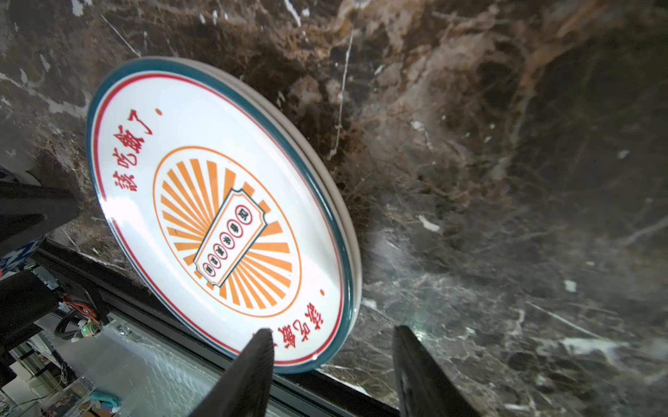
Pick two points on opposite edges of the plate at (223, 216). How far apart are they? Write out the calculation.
True span: about 16.8 cm
Edges: (111, 73), (331, 357)
Span in pixels = sqrt((331 - 111)^2 + (357 - 73)^2) = 359 px
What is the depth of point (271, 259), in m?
0.13
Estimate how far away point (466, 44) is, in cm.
7.6
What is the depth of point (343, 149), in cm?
10.6
